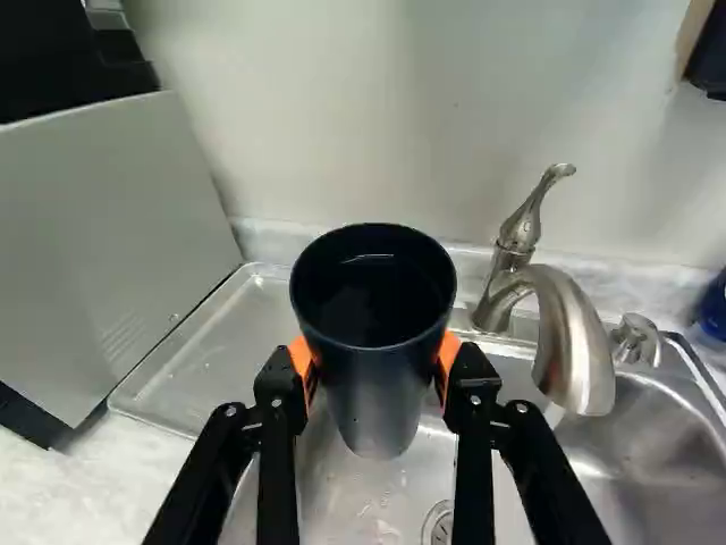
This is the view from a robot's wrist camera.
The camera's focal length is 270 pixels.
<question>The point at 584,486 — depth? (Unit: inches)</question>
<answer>17.3</answer>
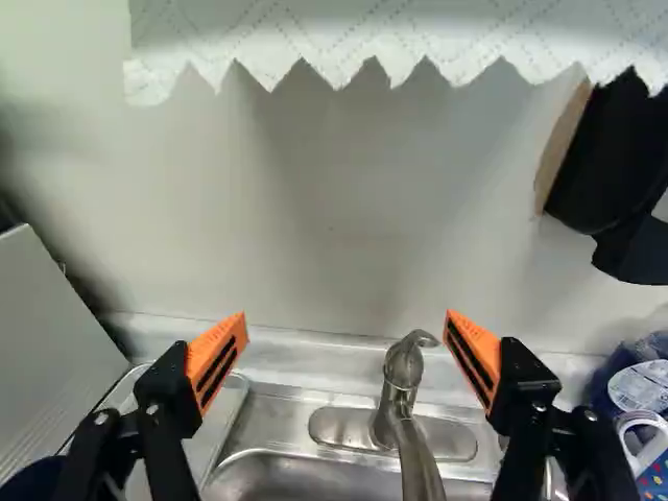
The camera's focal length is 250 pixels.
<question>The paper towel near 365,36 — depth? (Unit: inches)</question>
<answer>3.2</answer>
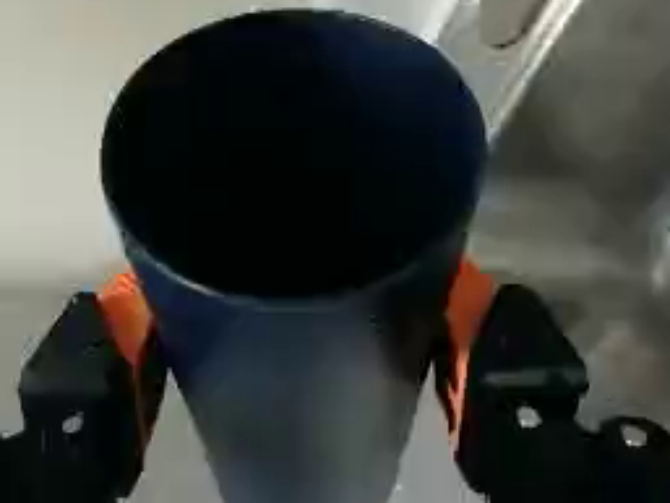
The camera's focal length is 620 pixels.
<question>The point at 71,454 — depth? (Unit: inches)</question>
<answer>4.7</answer>
